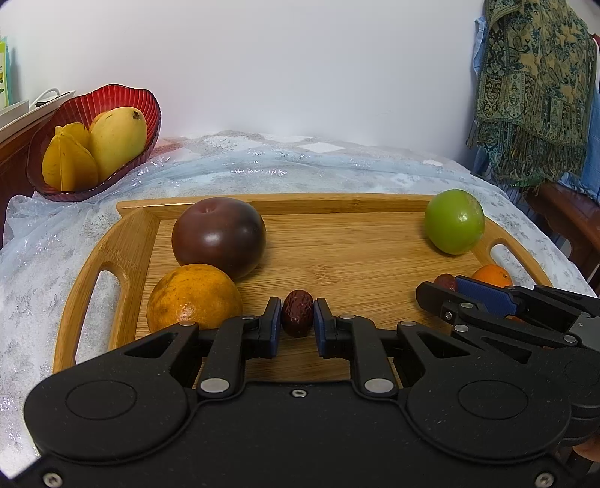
Can you estimate how far pixel [164, 98] is from the bamboo handled tray at [338, 259]? Around 49.2 cm.
Distance of the bamboo handled tray at [338, 259] from the lens? Around 21.9 cm.
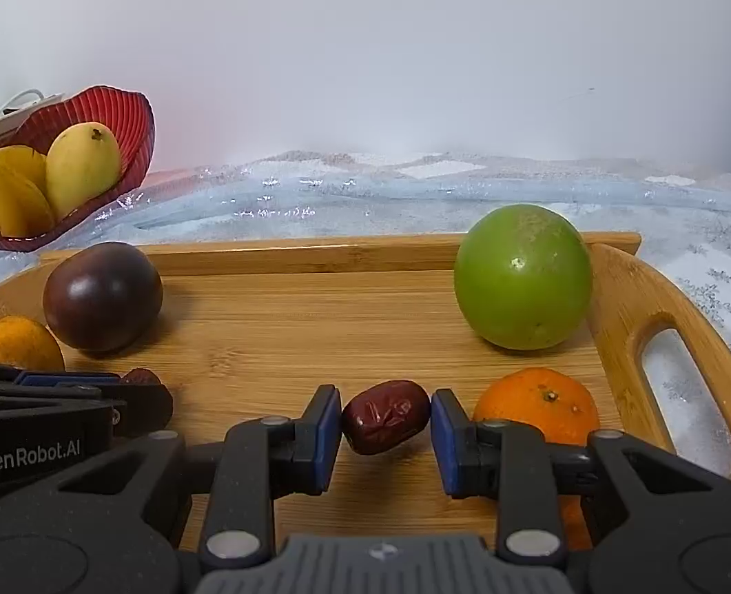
Can you estimate how far the small orange at [536, 406] is from pixel [340, 125]? Around 52.2 cm.
Distance of the small orange at [536, 406] from the lens? Around 14.0 cm.
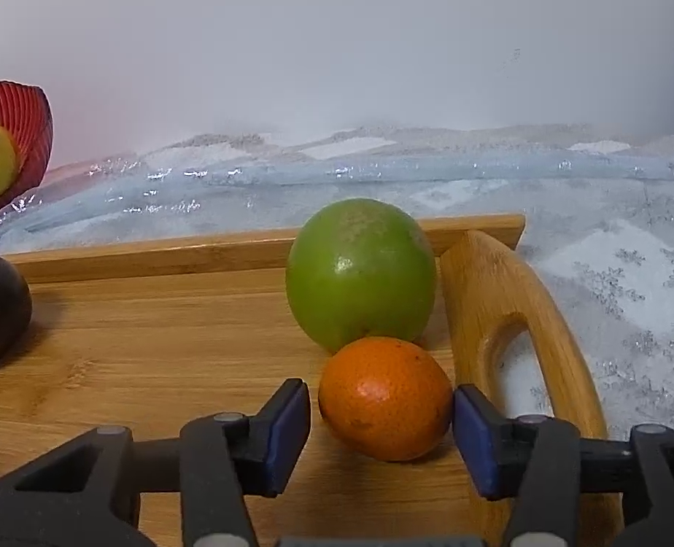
Can you estimate how far pixel [324, 515] is from pixel [396, 440]? Around 4.2 cm.
Distance of pixel [232, 511] from the lens? Around 6.8 cm.
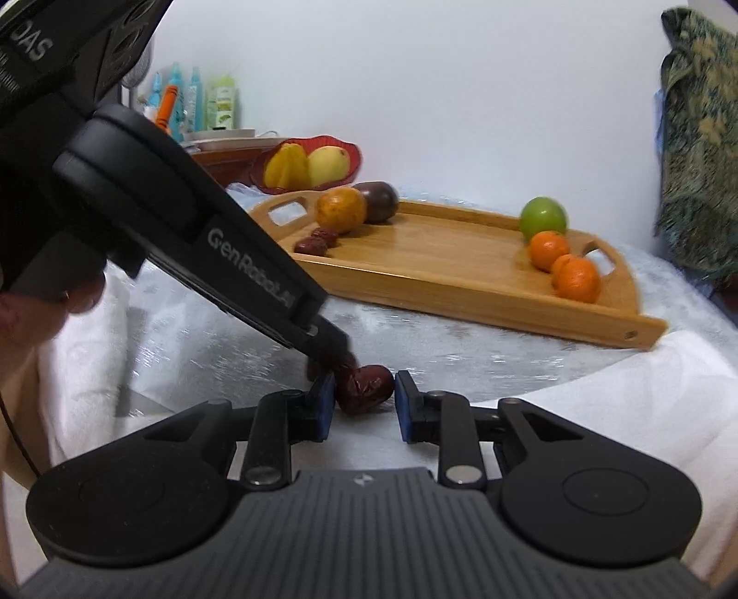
Can you estimate how far pixel [243, 272] is from the date at [365, 388]? Around 7.4 cm.
Distance of the date at [365, 388] from the lens? Around 13.2 cm.
